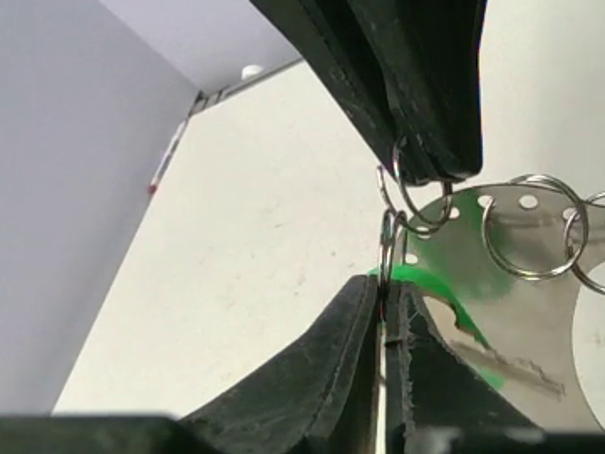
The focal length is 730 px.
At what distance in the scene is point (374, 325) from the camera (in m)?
0.127

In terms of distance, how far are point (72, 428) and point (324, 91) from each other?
2.541 ft

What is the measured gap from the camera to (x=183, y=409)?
0.633m

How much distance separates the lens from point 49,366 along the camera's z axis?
85.8 cm

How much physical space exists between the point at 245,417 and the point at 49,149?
2.908 ft

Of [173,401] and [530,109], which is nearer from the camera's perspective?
[530,109]

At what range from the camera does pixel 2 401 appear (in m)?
0.813

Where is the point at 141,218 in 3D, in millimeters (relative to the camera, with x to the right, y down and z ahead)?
(-204, -12, 983)

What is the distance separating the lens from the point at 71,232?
35.84 inches

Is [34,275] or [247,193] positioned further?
[34,275]

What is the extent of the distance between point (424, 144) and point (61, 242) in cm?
80.8

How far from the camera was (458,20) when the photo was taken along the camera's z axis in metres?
0.148

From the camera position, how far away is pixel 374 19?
0.135 meters

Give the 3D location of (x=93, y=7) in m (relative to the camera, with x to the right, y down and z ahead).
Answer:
(-0.270, -0.289, 0.994)

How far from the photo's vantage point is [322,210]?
0.660m

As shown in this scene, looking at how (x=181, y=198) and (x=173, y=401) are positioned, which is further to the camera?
(x=181, y=198)

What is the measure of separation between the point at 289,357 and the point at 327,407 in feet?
0.060
